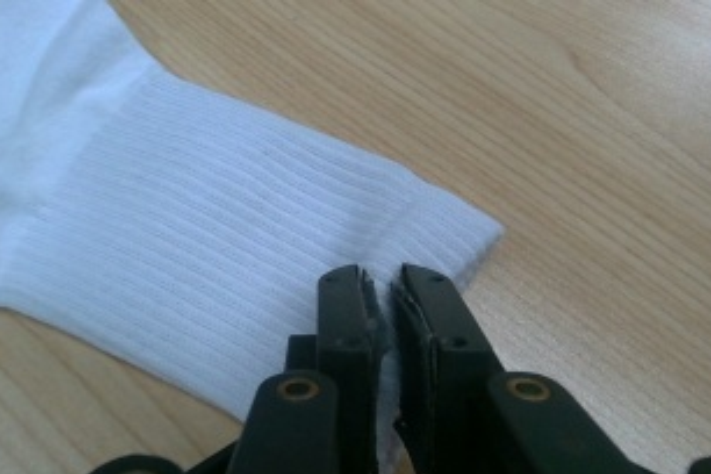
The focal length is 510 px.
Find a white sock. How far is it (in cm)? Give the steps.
Position in the image: (89, 196)
Edges: (89, 339), (187, 81)
Size in the image = √((187 - 89)² + (339 - 81)²) = 276 px
True size ≈ 7.4 cm
Distance from the camera = focal length × true size / size in the image = 510 × 7.4 / 276 = 13.7 cm
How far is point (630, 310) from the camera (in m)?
0.119
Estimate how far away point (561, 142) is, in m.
0.133
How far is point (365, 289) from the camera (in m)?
0.094
